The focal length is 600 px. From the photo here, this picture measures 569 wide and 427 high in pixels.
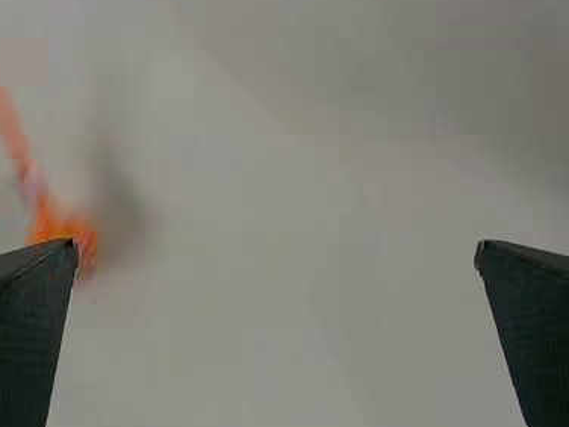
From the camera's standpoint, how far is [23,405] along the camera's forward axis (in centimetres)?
7.5

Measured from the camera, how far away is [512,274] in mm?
95

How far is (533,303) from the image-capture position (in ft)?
0.287

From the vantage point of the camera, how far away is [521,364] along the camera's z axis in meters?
0.091

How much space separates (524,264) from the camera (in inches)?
3.59

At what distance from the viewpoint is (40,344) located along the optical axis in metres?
0.081

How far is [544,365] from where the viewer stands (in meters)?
0.084

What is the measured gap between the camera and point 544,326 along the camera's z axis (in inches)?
3.32

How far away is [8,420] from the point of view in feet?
0.229
